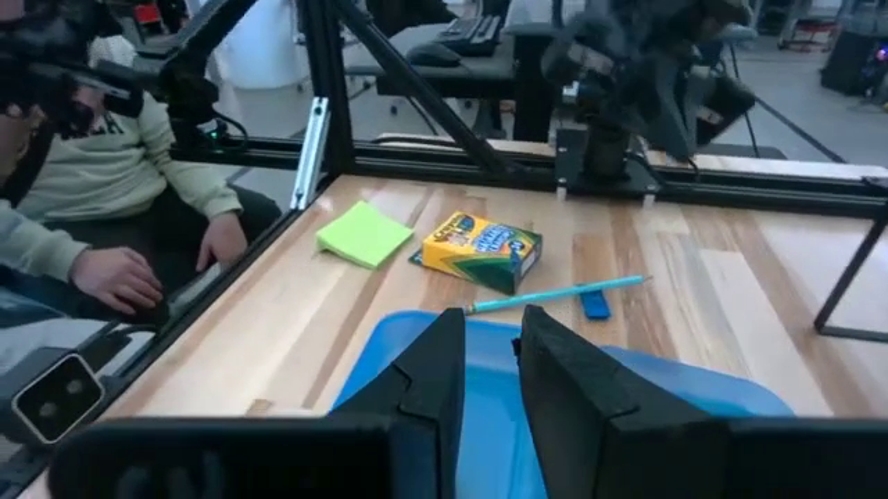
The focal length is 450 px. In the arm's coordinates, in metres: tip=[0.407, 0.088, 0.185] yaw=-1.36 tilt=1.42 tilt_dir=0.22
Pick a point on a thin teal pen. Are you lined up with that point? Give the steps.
Thin teal pen: at (491, 305)
Spot straight below the gripper: below the picture
Error right in the picture ~ 0.023 m
Error up in the picture ~ 0.237 m
Picture right, in the arm's axes = (cos(yaw), sin(yaw)) = (cos(-1.36), sin(-1.36)) = (0.209, -0.978)
Picture up, in the arm's axes = (-sin(yaw), cos(yaw)) = (0.978, 0.209)
Move = error right * picture right + error up * picture up = 0.023 * (0.209, -0.978) + 0.237 * (0.978, 0.209) = (0.237, 0.027) m
Target = tip + move = (0.407, 0.088) + (0.237, 0.027) = (0.644, 0.115) m
Length of the move = sqrt(0.237**2 + 0.027**2) = 0.239 m
Lined up (within 0.02 m)? 0.239 >= 0.02, so no
